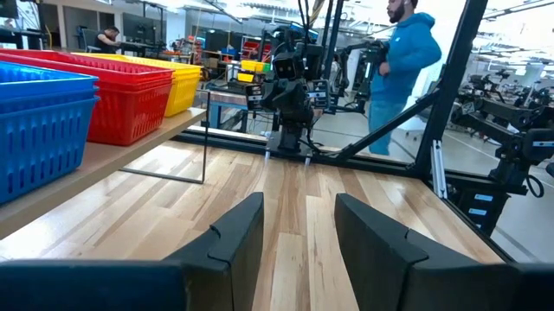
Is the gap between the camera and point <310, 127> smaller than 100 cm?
Yes.
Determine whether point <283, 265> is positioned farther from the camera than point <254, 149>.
No.
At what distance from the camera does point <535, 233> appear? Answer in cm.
232.1 cm.
